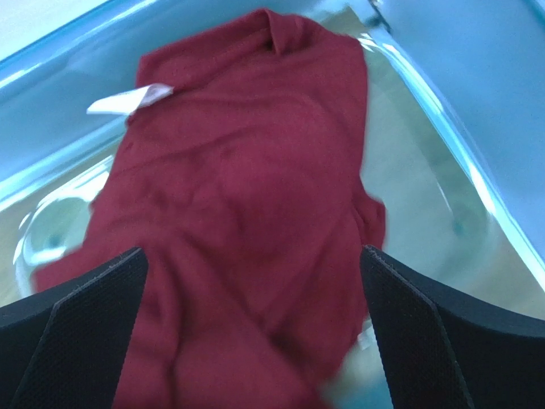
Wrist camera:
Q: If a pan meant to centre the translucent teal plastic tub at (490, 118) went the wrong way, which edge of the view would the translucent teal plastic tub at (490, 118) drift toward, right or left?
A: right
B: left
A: A: right
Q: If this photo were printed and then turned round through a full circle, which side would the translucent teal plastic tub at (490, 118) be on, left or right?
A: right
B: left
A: A: right
